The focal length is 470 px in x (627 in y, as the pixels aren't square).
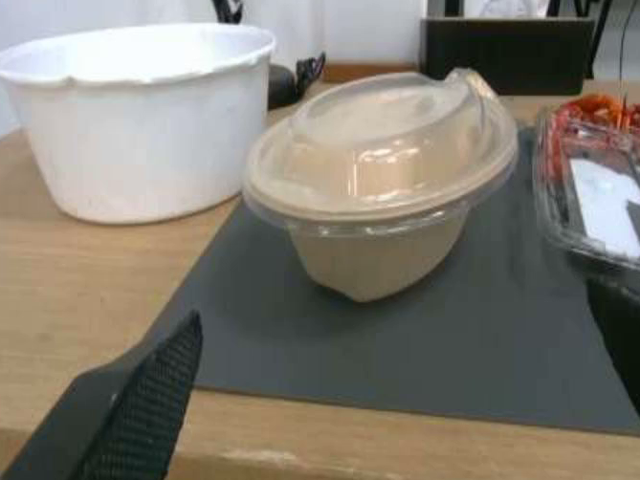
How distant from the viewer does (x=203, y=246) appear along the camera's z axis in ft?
1.172

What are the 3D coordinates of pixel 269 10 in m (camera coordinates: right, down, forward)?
(-0.081, -0.281, 0.777)

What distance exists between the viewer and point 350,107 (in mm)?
295

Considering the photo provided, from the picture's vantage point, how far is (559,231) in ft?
0.877

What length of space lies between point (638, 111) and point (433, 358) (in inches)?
16.13

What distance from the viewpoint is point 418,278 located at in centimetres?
28.2

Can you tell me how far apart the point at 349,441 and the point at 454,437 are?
0.153 feet

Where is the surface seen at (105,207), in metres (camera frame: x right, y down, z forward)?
(-0.167, -0.019, 0.377)

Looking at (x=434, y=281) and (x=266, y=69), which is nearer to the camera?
(x=434, y=281)

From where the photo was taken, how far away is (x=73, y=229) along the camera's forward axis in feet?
1.276

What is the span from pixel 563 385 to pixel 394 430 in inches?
3.41

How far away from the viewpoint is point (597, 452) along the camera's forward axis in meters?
0.185

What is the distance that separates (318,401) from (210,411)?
0.170 feet

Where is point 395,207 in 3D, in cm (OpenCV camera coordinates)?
(3.6, -1.1, 22.0)

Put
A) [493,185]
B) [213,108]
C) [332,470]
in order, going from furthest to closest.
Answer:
[213,108]
[493,185]
[332,470]

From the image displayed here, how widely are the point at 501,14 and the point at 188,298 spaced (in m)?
0.568

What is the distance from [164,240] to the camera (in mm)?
365

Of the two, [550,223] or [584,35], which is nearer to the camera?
[550,223]

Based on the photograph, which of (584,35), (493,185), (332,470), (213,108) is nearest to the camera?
(332,470)

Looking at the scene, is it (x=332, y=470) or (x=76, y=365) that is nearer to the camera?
(x=332, y=470)

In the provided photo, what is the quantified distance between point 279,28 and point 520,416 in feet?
2.228

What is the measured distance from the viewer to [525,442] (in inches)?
7.62

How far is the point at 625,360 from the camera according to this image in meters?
0.096
